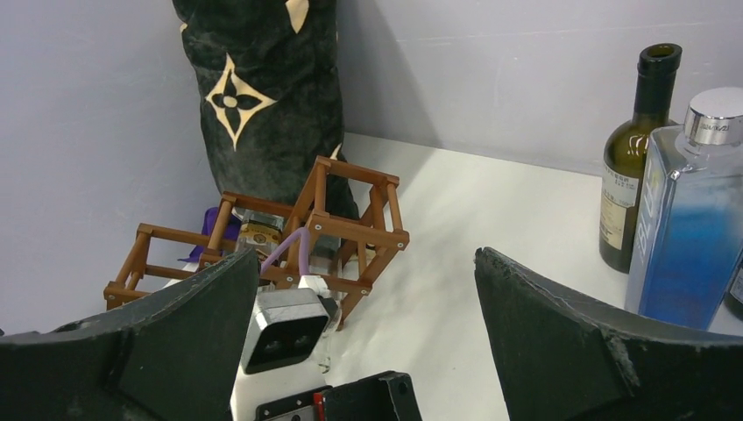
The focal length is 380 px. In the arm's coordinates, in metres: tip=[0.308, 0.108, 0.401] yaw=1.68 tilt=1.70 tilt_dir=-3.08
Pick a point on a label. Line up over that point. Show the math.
Label: pixel (620, 184)
Going straight down, the gripper lands: below the image
Offset right in the image ≈ 0.204 m
Offset up in the image ≈ 0.218 m
Image right, in the arm's axes = (cos(yaw), sin(yaw)) = (cos(1.68), sin(1.68)) = (-0.109, 0.994)
Image up, in the arm's axes = (-sin(yaw), cos(yaw)) = (-0.994, -0.109)
Move = offset right * image right + offset up * image up = 0.204 * (-0.109, 0.994) + 0.218 * (-0.994, -0.109) = (-0.239, 0.179) m
Goal = tip + move = (0.308, 0.108) + (-0.239, 0.179) = (0.069, 0.287) m
Length of the move = sqrt((-0.239)^2 + 0.179^2) = 0.299 m
Lined up before the move (within 0.02 m)? 0.299 >= 0.02, so no
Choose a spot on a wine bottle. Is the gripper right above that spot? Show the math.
Wine bottle: pixel (626, 149)
Going straight down, the gripper lands: below the image
Offset right in the image ≈ 0.212 m
Offset up in the image ≈ 0.230 m
Image right, in the arm's axes = (cos(yaw), sin(yaw)) = (cos(1.68), sin(1.68)) = (-0.109, 0.994)
Image up, in the arm's axes = (-sin(yaw), cos(yaw)) = (-0.994, -0.109)
Move = offset right * image right + offset up * image up = 0.212 * (-0.109, 0.994) + 0.230 * (-0.994, -0.109) = (-0.252, 0.186) m
Goal = tip + move = (0.308, 0.108) + (-0.252, 0.186) = (0.056, 0.294) m
Length of the move = sqrt((-0.252)^2 + 0.186^2) = 0.313 m
Lined up (within 0.02 m)? 0.313 >= 0.02, so no
